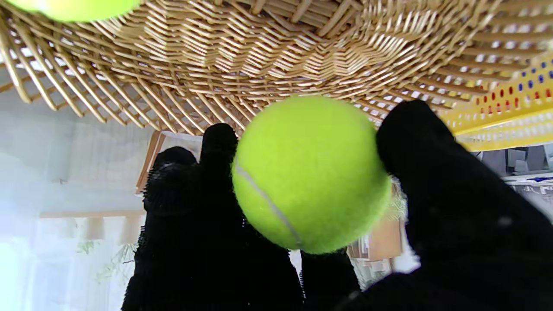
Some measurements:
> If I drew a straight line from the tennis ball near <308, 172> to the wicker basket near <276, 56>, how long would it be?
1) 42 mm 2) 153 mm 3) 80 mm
2
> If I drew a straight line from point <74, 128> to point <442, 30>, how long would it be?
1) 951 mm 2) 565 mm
2
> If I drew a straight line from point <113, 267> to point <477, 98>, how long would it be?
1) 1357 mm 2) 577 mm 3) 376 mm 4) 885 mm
2
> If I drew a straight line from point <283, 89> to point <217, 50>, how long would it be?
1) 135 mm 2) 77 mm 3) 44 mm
2
